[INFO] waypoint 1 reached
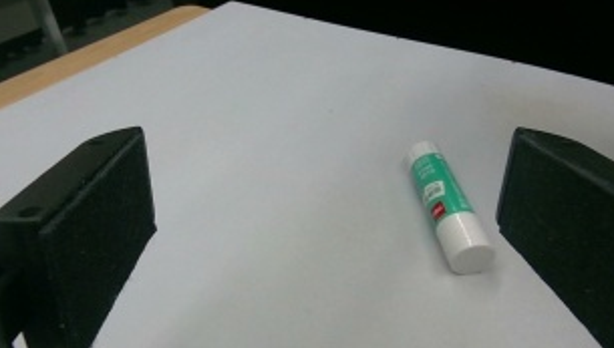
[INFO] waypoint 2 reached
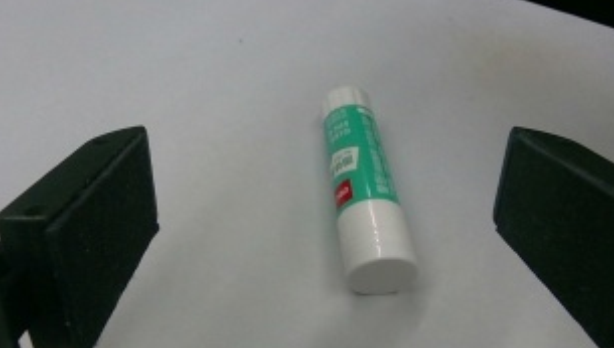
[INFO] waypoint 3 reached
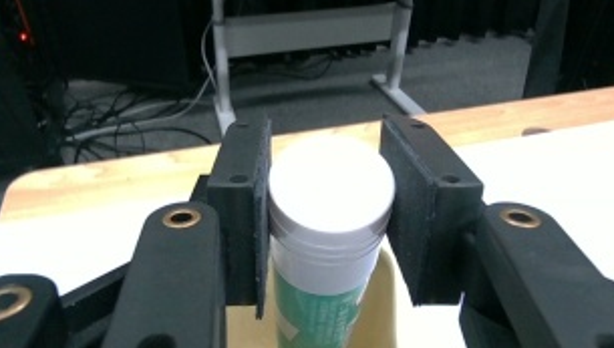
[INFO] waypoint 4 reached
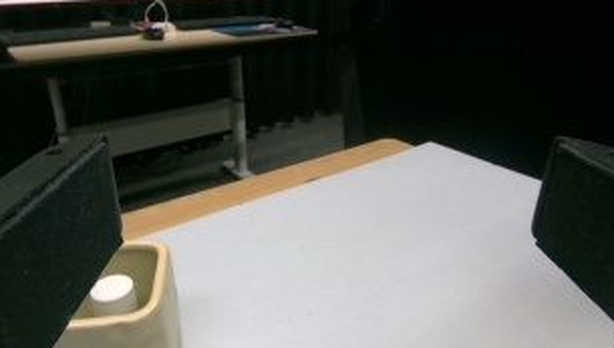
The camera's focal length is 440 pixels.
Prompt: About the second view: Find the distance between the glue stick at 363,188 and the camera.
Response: Its depth is about 6.5 inches.

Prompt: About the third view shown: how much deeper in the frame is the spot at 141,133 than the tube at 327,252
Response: That's about 64.0 inches.

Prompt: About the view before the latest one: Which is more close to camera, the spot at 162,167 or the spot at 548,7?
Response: The spot at 162,167, it seems.

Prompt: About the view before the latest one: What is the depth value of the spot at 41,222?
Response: Depth: 13.7 inches.

